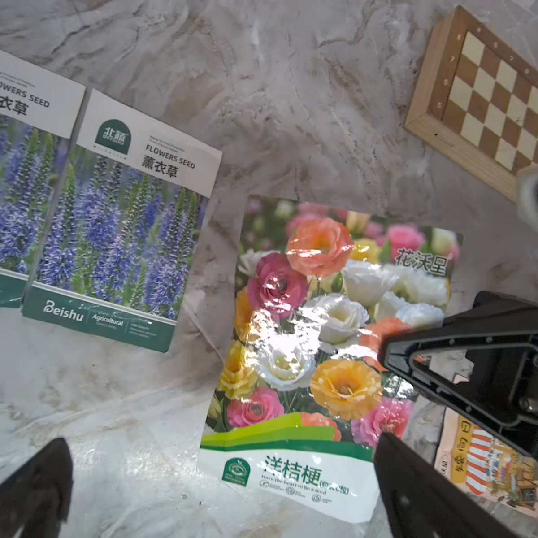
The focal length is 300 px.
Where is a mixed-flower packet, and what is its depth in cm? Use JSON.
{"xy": [342, 277], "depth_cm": 16.3}
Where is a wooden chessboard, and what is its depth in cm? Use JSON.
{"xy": [488, 110], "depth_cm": 32.5}
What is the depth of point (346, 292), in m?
0.164
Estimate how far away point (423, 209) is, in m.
0.334
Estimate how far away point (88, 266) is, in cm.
23.7
